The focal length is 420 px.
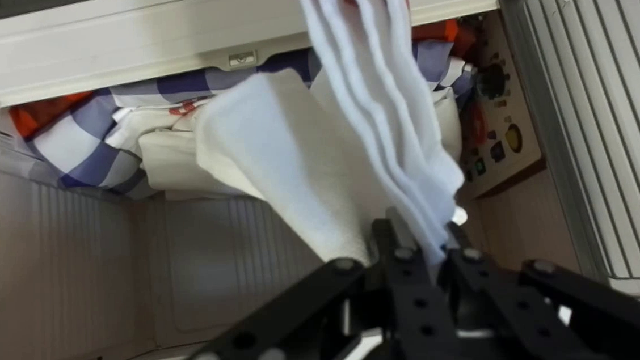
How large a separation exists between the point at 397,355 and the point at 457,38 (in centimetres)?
31.4

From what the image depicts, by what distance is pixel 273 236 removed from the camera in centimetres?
57.4

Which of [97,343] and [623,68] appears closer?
[623,68]

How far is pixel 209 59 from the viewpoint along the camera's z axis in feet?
0.999

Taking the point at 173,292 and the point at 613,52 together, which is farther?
the point at 173,292

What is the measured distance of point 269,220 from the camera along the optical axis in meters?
0.578

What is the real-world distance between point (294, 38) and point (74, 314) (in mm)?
334

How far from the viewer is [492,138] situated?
1.213ft

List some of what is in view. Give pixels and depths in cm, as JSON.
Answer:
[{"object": "checked cloth", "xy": [188, 90], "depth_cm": 36.7}]

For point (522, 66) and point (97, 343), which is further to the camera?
point (97, 343)

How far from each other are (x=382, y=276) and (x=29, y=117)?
0.369 metres

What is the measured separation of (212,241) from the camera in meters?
0.567

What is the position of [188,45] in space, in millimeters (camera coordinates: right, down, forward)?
(-92, -94, 298)

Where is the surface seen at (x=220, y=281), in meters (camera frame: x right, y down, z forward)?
(-0.132, 0.135, 0.557)

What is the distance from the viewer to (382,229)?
0.504ft

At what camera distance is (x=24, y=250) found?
1.177 feet

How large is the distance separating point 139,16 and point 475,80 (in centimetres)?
27.6

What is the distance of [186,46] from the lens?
29.8cm
